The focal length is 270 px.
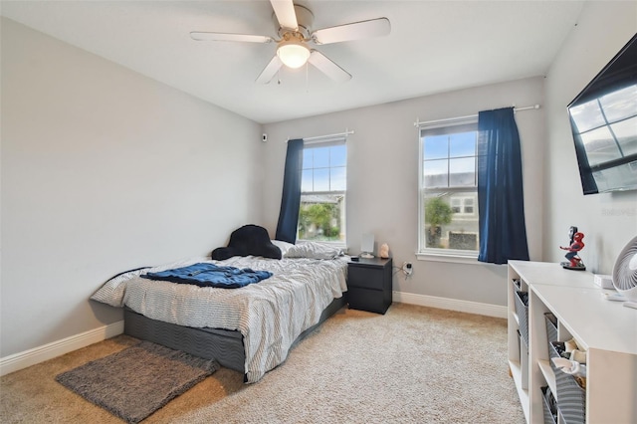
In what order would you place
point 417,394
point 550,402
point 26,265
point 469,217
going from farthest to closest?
point 469,217 → point 26,265 → point 417,394 → point 550,402

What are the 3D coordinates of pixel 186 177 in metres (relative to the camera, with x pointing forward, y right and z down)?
(3.20, -1.55, -0.40)

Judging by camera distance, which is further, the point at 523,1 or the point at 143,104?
the point at 143,104

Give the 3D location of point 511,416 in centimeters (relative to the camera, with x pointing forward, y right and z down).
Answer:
(153, 108, 114)

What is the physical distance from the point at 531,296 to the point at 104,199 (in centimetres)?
325

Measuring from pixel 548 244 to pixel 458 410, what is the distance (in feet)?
6.14

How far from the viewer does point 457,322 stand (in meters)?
2.77

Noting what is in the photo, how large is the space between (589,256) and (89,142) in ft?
12.8

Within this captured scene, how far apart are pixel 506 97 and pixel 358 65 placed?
1639mm

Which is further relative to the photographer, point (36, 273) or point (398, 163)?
point (398, 163)

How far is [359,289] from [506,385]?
1540 mm

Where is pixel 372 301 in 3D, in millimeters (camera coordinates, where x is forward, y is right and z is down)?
(3035, 604, 992)

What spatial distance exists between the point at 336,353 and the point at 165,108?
2999 mm

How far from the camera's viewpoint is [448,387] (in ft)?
5.85

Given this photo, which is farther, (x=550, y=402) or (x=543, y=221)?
(x=543, y=221)

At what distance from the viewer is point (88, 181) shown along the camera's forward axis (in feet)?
7.78

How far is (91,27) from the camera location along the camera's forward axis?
2.06m

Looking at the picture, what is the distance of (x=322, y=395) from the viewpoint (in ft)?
5.62

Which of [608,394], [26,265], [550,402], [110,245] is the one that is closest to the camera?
[608,394]

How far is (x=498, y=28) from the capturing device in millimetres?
2037

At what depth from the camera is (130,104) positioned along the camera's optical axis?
2666mm

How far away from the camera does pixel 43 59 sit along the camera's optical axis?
2.12 m

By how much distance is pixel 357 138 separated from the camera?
11.9 feet
